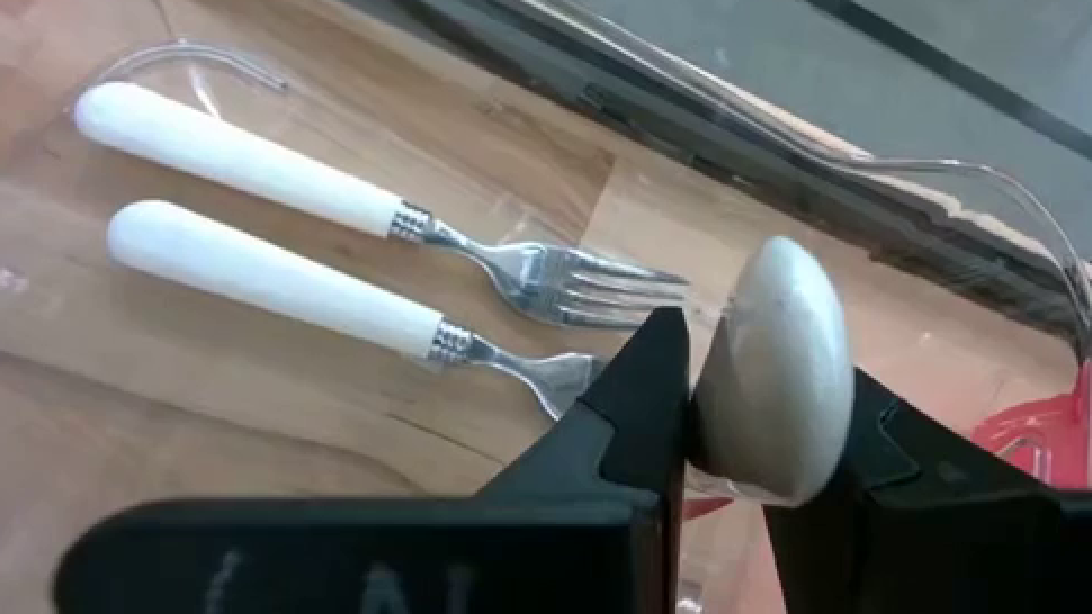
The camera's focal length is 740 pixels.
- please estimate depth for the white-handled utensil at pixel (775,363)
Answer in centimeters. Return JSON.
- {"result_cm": 7.1}
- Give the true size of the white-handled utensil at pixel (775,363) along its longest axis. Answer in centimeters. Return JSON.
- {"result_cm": 2.6}
